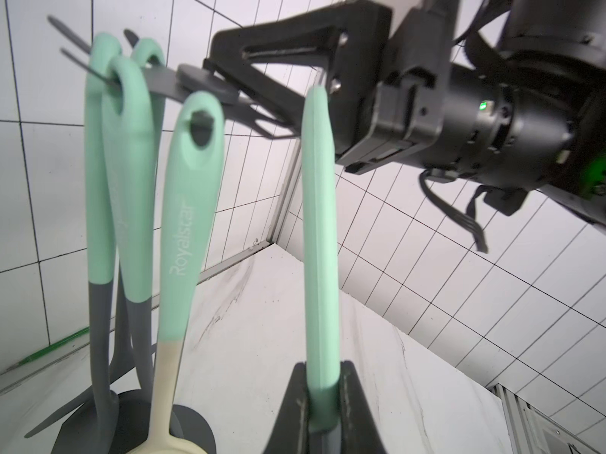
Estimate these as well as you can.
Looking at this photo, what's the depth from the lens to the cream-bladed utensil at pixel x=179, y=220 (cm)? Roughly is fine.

It's roughly 11cm from the lens.

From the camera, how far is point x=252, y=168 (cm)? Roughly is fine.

58cm.

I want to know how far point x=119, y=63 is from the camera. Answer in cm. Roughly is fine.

Roughly 10cm.

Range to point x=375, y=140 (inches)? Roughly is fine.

4in or so.

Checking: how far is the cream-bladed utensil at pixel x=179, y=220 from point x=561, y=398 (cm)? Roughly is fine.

roughly 84cm

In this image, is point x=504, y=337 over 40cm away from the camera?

Yes

